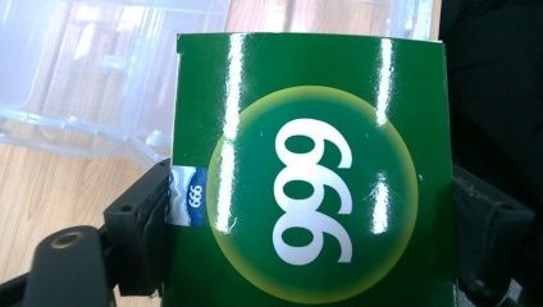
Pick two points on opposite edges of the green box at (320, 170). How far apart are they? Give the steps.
Actual span ≈ 7.4 cm
Endpoints: (172, 170), (450, 170)
Span in pixels = 450 - 172 = 278 px
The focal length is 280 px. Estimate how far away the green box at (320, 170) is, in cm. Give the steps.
Distance from the camera = focal length · actual span / span in pixels = 280 · 7.4 / 278 = 7.5 cm
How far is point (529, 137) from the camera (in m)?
0.261
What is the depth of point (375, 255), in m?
0.072
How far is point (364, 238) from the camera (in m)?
0.072
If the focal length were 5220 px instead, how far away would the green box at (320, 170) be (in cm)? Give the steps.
Distance from the camera = focal length · actual span / span in pixels = 5220 · 7.4 / 278 = 138.9 cm
